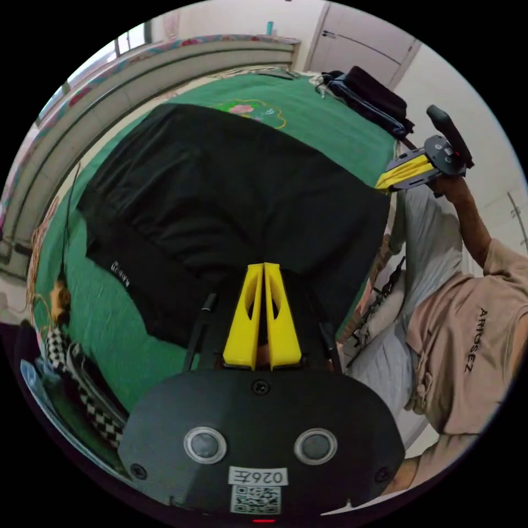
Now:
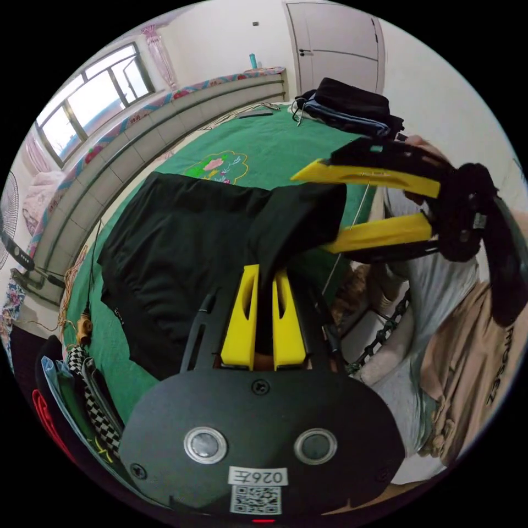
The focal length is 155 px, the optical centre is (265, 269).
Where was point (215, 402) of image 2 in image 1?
on the gripper
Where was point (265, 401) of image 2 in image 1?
on the gripper
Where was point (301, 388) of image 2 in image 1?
on the gripper
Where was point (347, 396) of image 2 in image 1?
on the gripper
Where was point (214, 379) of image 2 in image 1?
on the gripper
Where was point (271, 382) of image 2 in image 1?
on the gripper
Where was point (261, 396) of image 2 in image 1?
on the gripper
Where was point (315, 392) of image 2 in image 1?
on the gripper
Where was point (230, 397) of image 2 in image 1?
on the gripper
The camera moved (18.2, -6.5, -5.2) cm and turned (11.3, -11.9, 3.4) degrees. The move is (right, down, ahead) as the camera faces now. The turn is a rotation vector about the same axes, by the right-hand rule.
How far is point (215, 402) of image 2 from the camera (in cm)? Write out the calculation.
Match in image 1: it moves with the camera, so can't triangulate
Estimated depth ≈ 4.1 cm
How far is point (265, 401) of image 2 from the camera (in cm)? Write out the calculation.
Match in image 1: it moves with the camera, so can't triangulate
Estimated depth ≈ 4.2 cm
